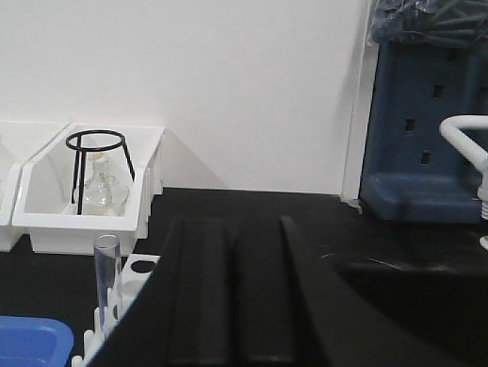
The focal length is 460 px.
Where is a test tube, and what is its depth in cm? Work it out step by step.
Pixel: (107, 248)
Endpoints: (97, 287), (121, 285)
Span in the image = sqrt((121 - 97)**2 + (287 - 285)**2) = 24 px
Real span ~ 1.7 cm
Depth = focal length * real span / span in the image = 460 * 1.7 / 24 = 32.6 cm
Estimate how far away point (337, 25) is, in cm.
72.8
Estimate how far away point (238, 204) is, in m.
0.766
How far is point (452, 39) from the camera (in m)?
0.644
